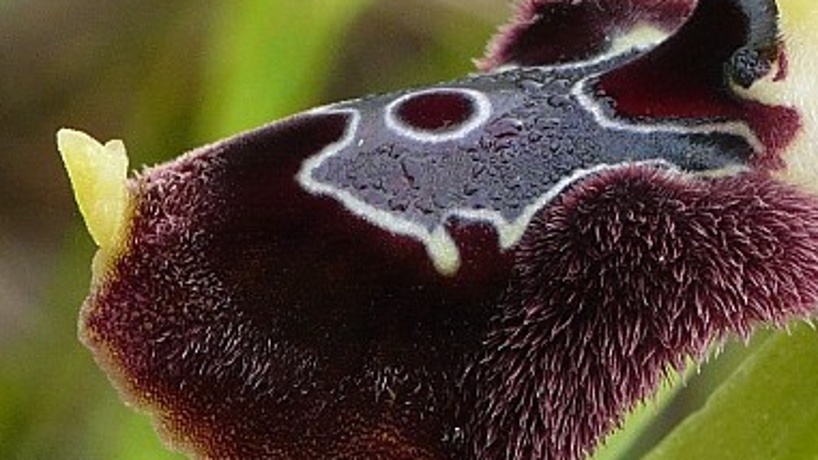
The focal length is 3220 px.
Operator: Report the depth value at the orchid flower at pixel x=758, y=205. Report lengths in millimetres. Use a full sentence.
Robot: Seen from the camera, the orchid flower at pixel x=758, y=205 lies at a depth of 74 millimetres.
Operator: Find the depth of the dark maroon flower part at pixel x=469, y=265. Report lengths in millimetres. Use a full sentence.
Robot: Looking through the camera, the dark maroon flower part at pixel x=469, y=265 is about 72 millimetres away.
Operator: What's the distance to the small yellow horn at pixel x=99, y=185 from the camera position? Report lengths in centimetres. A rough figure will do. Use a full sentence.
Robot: From where the picture was taken, the small yellow horn at pixel x=99, y=185 is about 7 centimetres away.
